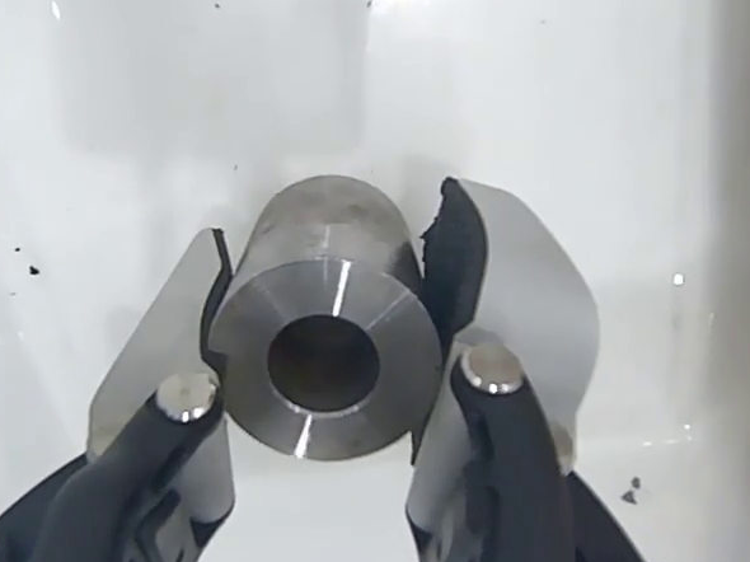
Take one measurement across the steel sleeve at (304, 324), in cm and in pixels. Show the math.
Actual span ≈ 3.3 cm
Edge pixels: (216, 348), (418, 295)
Span in the image = √((418 − 216)² + (348 − 295)²) = 209 px
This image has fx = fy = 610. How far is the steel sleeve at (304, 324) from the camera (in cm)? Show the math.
Distance from the camera = focal length × actual span ÷ span in the image = 610 × 3.3 ÷ 209 = 9.6 cm
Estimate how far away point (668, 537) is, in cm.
16.6
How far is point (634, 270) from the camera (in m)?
0.141
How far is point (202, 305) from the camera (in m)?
0.103
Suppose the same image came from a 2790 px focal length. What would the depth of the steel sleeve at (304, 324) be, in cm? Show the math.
Distance from the camera = focal length × actual span ÷ span in the image = 2790 × 3.3 ÷ 209 = 44.1 cm
